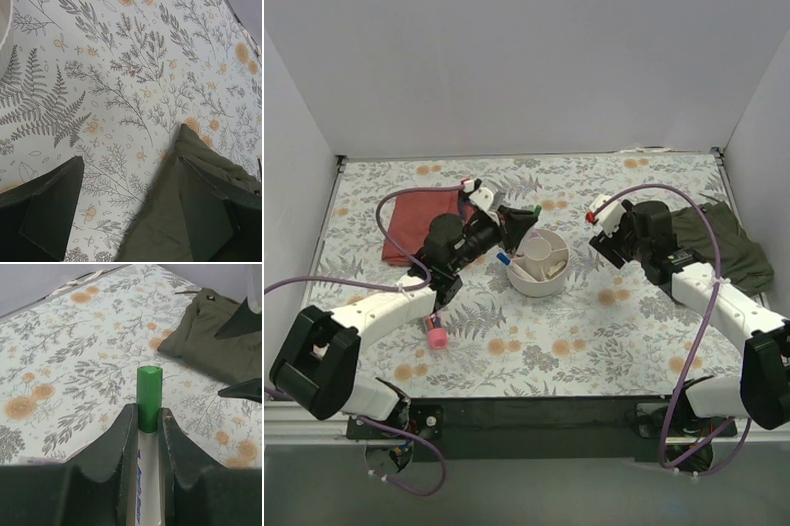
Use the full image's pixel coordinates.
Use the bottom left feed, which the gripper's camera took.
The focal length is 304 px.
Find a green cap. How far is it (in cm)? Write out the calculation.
Pixel: (149, 390)
Edge pixels: (148, 432), (150, 365)
Span in pixels = sqrt((150 - 148)^2 + (432 - 365)^2) = 67 px
Real span ≈ 3.3 cm
Depth = focal length * real span / span in pixels = 304 * 3.3 / 67 = 15.0 cm
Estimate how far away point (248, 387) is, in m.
0.286
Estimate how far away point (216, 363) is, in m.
0.507
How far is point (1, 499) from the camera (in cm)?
3.2
